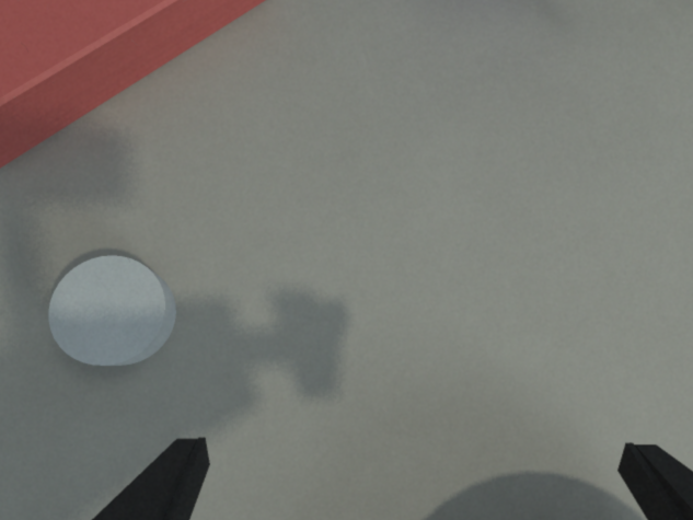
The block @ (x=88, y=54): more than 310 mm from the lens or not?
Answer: no
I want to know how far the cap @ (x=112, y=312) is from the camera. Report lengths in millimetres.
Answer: 155 mm
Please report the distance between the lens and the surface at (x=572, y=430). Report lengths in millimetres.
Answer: 184 mm
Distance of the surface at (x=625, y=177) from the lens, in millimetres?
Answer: 211 mm
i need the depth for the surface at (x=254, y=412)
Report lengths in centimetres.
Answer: 17.0 cm
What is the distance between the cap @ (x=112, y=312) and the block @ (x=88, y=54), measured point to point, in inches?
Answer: 3.5 in
